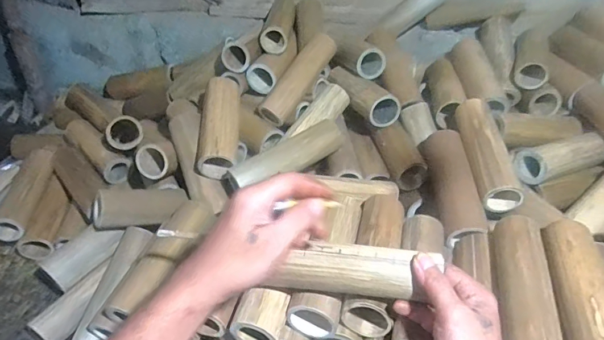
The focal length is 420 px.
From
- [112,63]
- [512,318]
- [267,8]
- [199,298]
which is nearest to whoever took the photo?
[199,298]

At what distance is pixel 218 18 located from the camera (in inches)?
38.28

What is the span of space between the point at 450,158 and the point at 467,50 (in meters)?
0.26

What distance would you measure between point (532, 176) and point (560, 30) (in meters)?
0.38

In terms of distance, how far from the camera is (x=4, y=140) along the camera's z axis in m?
0.91

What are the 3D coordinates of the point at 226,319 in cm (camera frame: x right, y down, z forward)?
(-8.2, 16.2, 45.1)

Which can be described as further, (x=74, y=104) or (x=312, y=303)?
(x=74, y=104)

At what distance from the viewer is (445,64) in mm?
767

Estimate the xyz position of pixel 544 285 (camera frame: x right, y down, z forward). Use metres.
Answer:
(0.241, 0.115, 0.413)

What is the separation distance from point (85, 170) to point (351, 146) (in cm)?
49.8

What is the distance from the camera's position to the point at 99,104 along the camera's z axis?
3.190 feet

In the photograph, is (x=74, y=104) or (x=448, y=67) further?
(x=74, y=104)

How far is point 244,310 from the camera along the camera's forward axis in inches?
16.91

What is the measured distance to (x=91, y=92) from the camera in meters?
0.99

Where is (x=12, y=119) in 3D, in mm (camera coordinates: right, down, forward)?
(-634, -112, 913)

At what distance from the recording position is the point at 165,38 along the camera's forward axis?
3.324 feet

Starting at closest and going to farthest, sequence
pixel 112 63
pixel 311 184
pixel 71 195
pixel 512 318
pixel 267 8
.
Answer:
pixel 311 184
pixel 512 318
pixel 71 195
pixel 267 8
pixel 112 63

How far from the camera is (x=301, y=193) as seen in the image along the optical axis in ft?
1.17

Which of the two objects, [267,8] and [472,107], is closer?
[472,107]

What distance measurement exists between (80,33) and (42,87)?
157mm

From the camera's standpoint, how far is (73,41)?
1007 mm

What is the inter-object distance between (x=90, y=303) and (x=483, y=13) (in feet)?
2.85

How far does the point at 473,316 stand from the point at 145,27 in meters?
0.96
